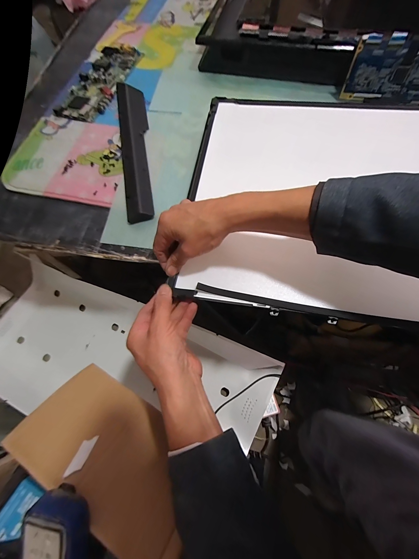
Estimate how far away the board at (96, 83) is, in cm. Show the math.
Edge pixels: (126, 45), (72, 119)
Real size ≈ 22.3 cm
Apparent size = √((126 − 72)² + (119 − 45)²) = 92 px
Focal length ≈ 240 px
Depth = focal length × real size / apparent size = 240 × 22.3 / 92 = 58.2 cm
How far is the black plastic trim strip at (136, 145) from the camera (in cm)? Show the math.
Edge pixels: (130, 86), (141, 222)
Real size ≈ 28.1 cm
Apparent size = √((141 − 130)² + (222 − 86)²) = 136 px
Depth = focal length × real size / apparent size = 240 × 28.1 / 136 = 49.6 cm
